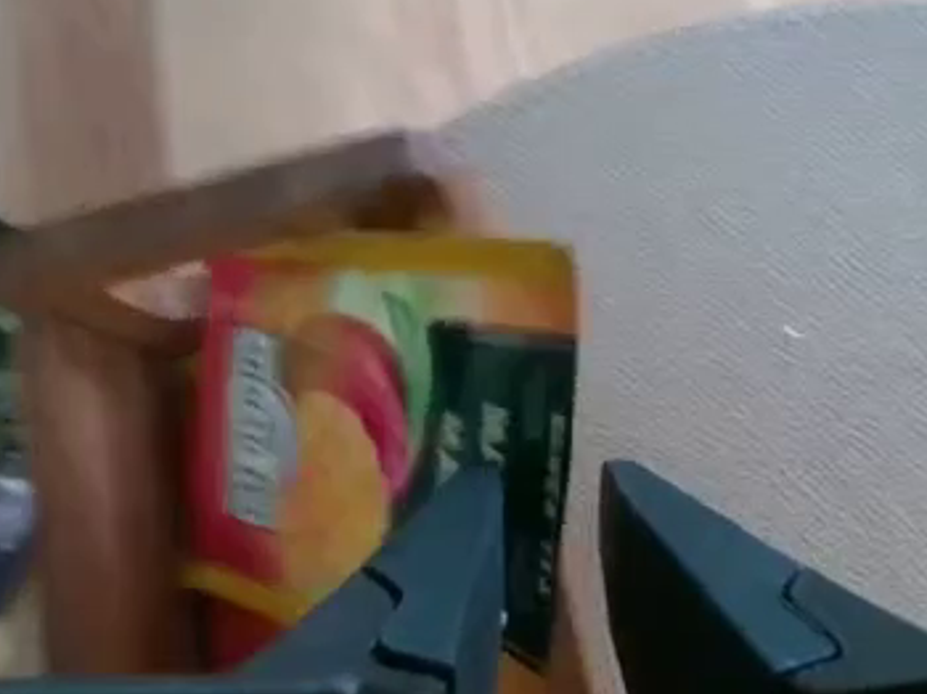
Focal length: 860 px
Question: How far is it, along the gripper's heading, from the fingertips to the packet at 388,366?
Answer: 0.012 metres

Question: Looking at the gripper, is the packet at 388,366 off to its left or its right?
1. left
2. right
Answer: 1

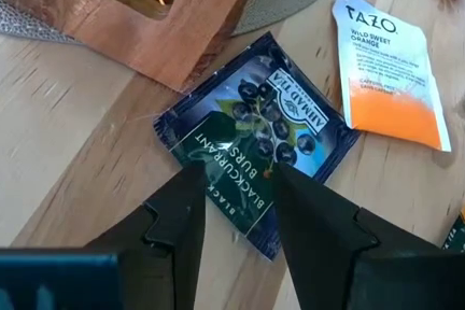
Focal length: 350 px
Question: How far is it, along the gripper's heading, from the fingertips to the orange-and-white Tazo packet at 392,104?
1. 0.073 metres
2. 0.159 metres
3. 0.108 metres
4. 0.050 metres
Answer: 1

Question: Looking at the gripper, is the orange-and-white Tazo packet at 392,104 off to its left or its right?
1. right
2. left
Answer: 1

